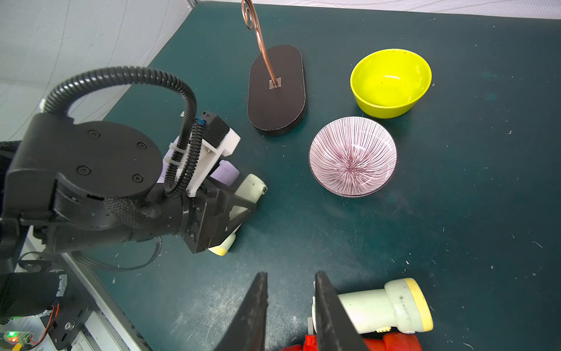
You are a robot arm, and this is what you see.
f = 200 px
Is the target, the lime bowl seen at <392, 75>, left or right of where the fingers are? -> Right.
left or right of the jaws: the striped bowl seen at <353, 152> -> Right.
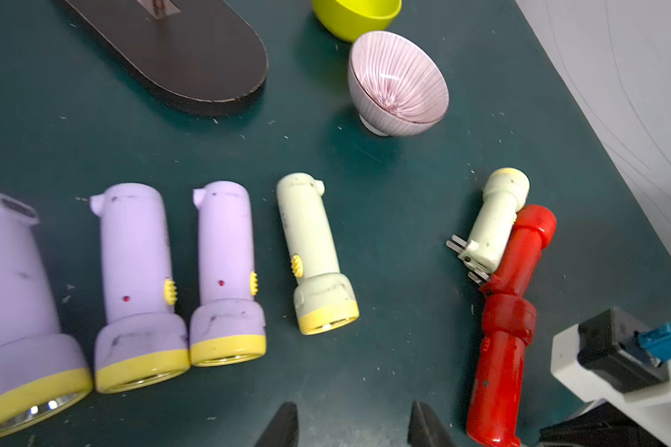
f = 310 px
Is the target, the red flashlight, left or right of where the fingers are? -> Right.
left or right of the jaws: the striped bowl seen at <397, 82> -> Right.
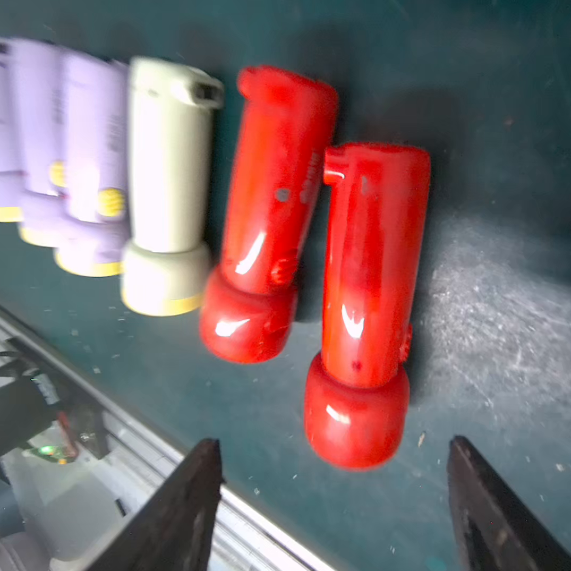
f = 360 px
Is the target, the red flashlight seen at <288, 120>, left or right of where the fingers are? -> Left.
